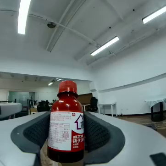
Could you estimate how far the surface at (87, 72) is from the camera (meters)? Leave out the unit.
4.40
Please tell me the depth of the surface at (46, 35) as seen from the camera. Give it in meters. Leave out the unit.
2.15
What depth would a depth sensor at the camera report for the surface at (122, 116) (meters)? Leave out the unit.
3.31
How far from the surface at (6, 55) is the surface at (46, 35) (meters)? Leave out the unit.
1.87
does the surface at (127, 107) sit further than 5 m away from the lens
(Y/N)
N
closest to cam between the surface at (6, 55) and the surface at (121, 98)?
surface at (6, 55)
